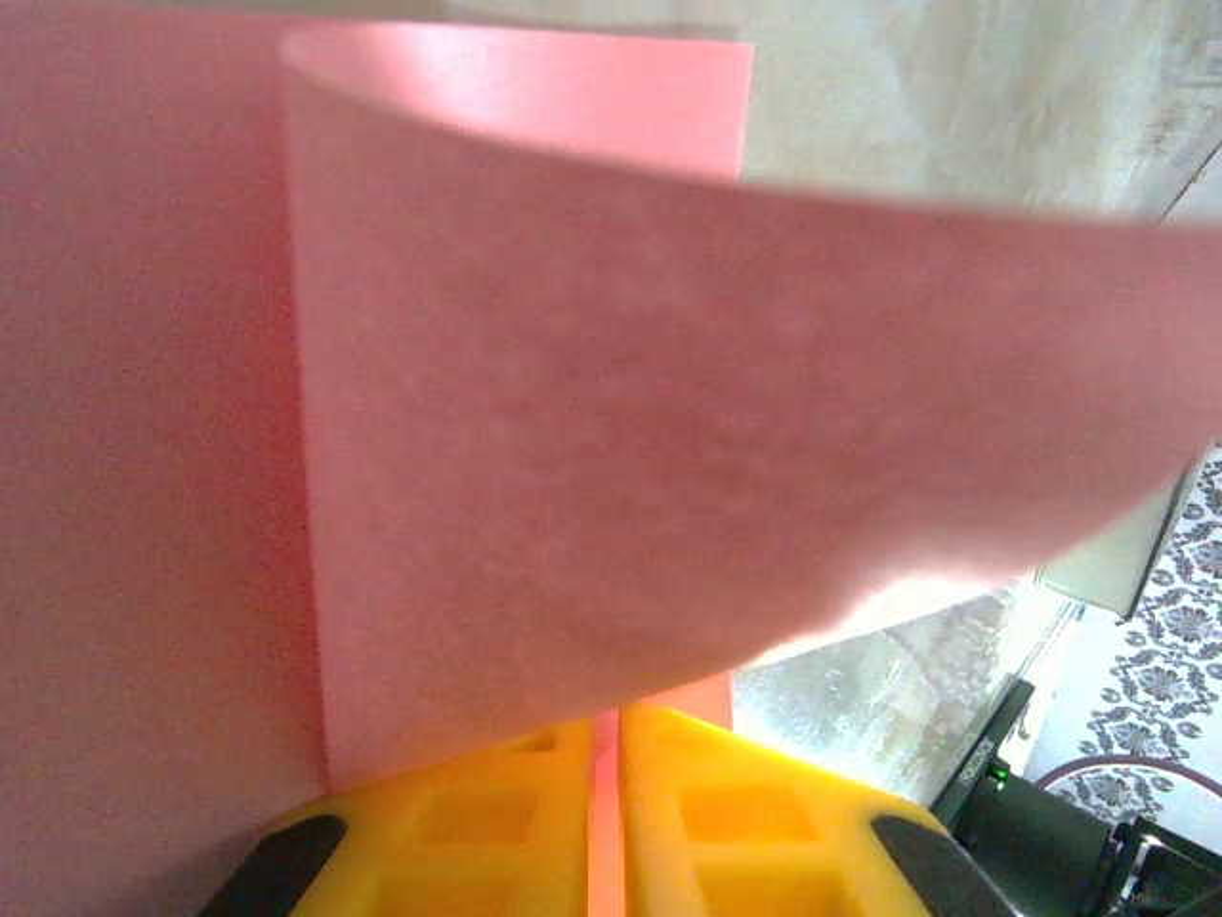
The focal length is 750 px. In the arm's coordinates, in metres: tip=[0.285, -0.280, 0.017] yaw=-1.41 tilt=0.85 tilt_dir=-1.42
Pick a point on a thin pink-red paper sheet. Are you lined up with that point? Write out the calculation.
Thin pink-red paper sheet: pixel (638, 411)
Going straight down, the gripper lands at: (584, 725)
Gap right in the image ≈ -0.002 m
Gap up in the image ≈ 0.047 m
Image right, in the arm's axes = (cos(yaw), sin(yaw)) = (cos(-1.41), sin(-1.41)) = (0.160, -0.987)
Image up, in the arm's axes = (-sin(yaw), cos(yaw)) = (0.987, 0.160)
Move = gap right · image right + gap up · image up = -0.002 · (0.160, -0.987) + 0.047 · (0.987, 0.160) = (0.046, 0.009) m
Goal = tip + move = (0.285, -0.280) + (0.046, 0.009) = (0.331, -0.271) m
Length of the move = √(0.046² + 0.009²) = 0.047 m
Lined up (within 0.02 m)? 0.047 ≥ 0.02, so no
